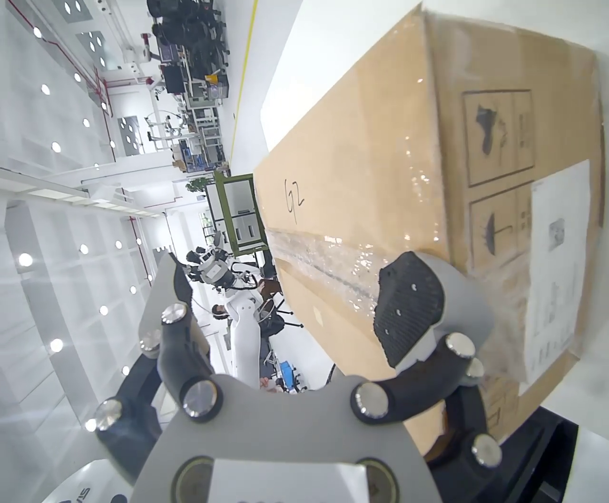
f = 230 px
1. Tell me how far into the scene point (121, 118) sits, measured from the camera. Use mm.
5580 millimetres, roughly.
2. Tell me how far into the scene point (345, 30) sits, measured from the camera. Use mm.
298 millimetres, roughly.
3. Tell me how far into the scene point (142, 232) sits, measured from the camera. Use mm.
6460 millimetres, roughly.
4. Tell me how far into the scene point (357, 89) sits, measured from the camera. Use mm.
101 millimetres, roughly.
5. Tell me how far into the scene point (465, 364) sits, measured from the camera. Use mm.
63 millimetres, roughly.
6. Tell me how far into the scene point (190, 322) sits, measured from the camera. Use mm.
81 millimetres, roughly.
